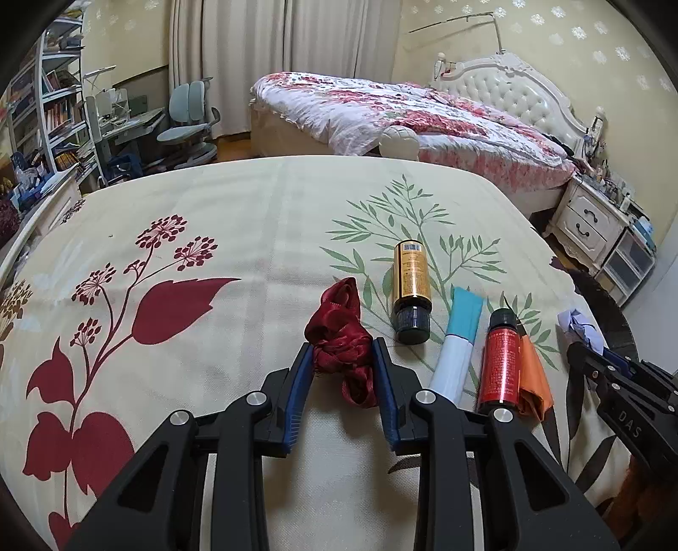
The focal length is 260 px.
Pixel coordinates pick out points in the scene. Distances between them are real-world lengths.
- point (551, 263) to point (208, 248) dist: 35.8 cm.
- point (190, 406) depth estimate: 11.0 cm.
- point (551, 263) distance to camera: 23.0 cm.
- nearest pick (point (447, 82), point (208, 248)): Point (208, 248).
